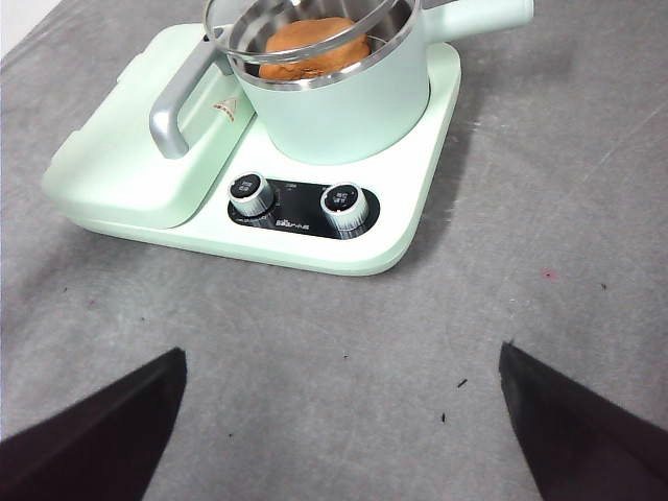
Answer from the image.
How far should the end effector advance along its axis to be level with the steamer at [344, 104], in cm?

26

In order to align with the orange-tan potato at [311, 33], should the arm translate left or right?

left

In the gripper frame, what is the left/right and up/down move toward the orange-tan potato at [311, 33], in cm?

2 left; 9 up

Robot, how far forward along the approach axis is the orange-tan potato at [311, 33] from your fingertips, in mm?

290

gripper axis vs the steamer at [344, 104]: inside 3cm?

no

